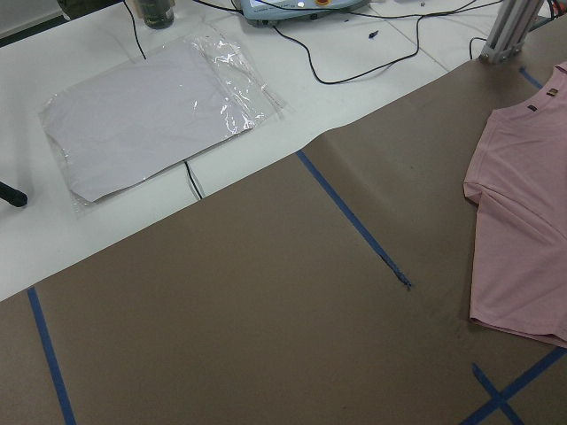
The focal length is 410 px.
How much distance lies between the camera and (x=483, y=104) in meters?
0.646

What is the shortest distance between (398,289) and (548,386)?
18.3cm

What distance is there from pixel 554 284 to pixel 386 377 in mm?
237

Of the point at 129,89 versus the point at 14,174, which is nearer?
the point at 14,174

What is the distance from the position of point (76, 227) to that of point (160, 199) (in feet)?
0.468

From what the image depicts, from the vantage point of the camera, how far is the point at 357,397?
1.450 ft

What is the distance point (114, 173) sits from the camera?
28.71 inches

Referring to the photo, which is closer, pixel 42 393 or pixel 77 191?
pixel 42 393

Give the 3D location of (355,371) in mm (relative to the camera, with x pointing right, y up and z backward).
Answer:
(79, -173, -455)

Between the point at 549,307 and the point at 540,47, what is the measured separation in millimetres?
478

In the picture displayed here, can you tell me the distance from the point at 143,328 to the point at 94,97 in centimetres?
54.9

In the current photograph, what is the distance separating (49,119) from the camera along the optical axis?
0.809 m

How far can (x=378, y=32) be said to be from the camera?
90.1 centimetres

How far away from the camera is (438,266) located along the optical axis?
51.3 centimetres

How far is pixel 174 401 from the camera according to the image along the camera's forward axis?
17.64 inches

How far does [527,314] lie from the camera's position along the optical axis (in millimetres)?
478

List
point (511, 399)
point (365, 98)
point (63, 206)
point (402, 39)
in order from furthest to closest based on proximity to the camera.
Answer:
point (402, 39) → point (365, 98) → point (63, 206) → point (511, 399)

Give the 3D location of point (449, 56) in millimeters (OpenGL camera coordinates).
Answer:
(343, 329, -853)

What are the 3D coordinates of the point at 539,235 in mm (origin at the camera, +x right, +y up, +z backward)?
(329, -26, -528)

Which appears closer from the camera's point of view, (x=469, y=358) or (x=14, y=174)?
(x=469, y=358)

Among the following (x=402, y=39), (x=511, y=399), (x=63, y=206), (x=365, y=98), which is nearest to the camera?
(x=511, y=399)

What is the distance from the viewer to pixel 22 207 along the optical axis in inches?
27.75

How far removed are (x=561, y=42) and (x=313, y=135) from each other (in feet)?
1.500
